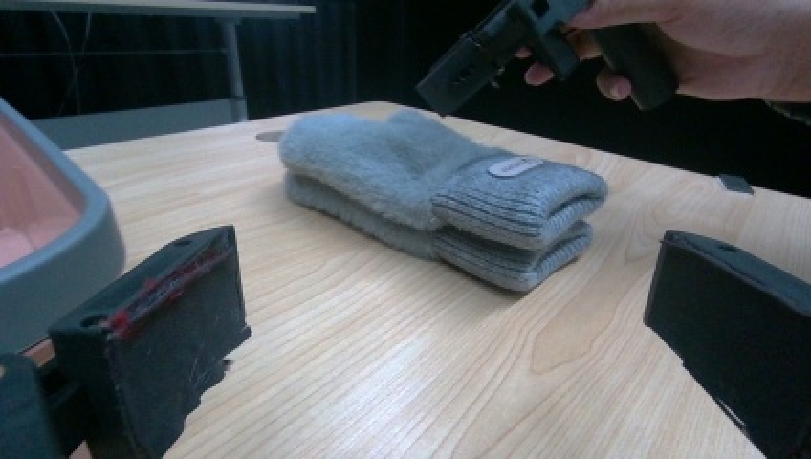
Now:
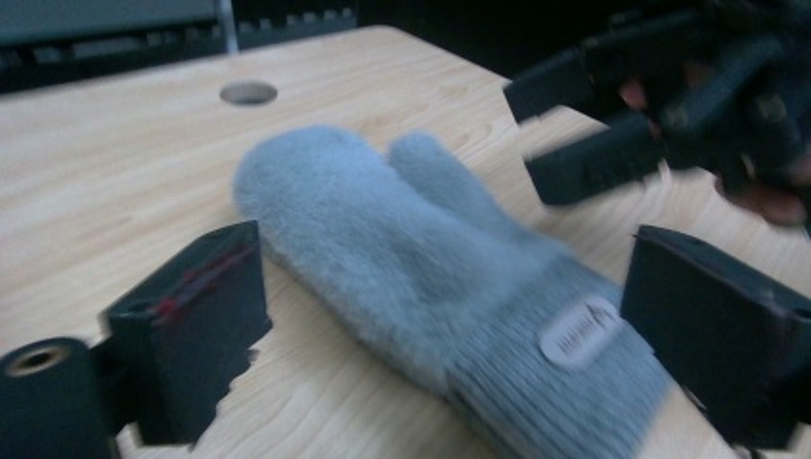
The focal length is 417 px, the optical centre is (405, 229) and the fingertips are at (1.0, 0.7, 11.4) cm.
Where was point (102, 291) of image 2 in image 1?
[181, 224]
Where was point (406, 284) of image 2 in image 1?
[402, 170]
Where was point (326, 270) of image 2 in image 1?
[347, 169]
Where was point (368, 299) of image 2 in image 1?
[377, 179]
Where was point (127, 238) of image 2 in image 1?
[197, 201]
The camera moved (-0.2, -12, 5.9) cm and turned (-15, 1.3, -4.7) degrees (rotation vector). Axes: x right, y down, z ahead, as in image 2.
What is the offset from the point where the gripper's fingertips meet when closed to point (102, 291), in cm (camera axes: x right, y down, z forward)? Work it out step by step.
Match in image 1: (181, 224)
Lens distortion: small
Without the rotation = (181, 224) rotated by (15, -1.3, 4.7) degrees = (164, 91)
Disparity in y = 91 − 291 = -200 px
Pixels from centre = 91 − 229 = -138 px
Depth = (focal length × move down − pixels from centre × move ahead) / disparity = (417 × (-12) − (-138) × 5.9) / (-200) = (-5004 − (-814.2)) / (-200) = -4189.8 / (-200) = 20.9 cm
Right of the camera ≈ -15.4 cm
Down from the camera ≈ 3.1 cm
From the fingertips = (right, down, depth) − fingertips = (-15.4, 3.1, 20.9) − (1.0, 0.7, 11.4) = (-16.4, 2.4, 9.5) cm
Between the fingers? no
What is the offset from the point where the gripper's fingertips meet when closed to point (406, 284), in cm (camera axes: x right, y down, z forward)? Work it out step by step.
Match in image 1: (402, 170)
Lens distortion: small
Without the rotation = (402, 170) rotated by (15, -1.3, 4.7) degrees = (402, 51)
Disparity in y = 51 − 284 = -233 px
Pixels from centre = 51 − 229 = -178 px
Depth = (focal length × move down − pixels from centre × move ahead) / disparity = (417 × (-12) − (-178) × 5.9) / (-233) = (-5004 − (-1050.2)) / (-233) = -3953.8 / (-233) = 17.0 cm
Right of the camera = (x − centre x) × depth / focal length = (406 − 405) × 17.0 / 417 = 0.0 cm
Down from the camera = (y − centre y) × depth / focal length = (284 − 229) × 17.0 / 417 = 2.2 cm
From the fingertips = (right, down, depth) − fingertips = (0.0, 2.2, 17.0) − (1.0, 0.7, 11.4) = (-1.0, 1.5, 5.6) cm
Between the fingers? no
